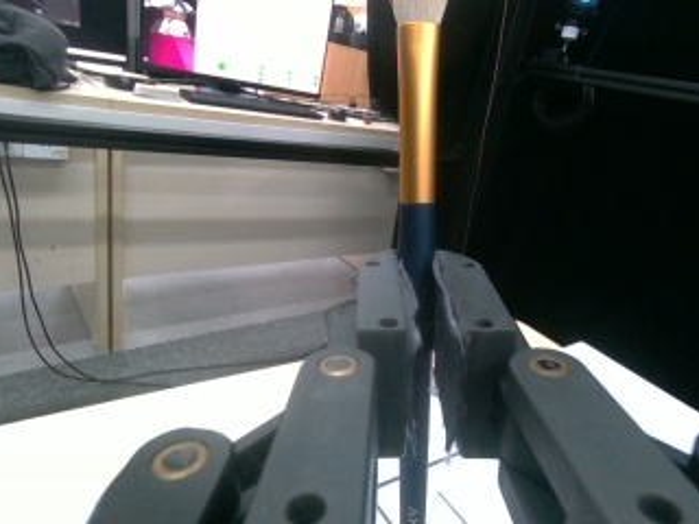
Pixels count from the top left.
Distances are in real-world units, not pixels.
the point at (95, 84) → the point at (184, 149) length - 55.1 centimeters
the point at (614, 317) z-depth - 114.5 centimeters
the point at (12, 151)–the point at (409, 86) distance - 128.0 centimeters
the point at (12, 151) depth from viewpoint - 108.3 centimeters
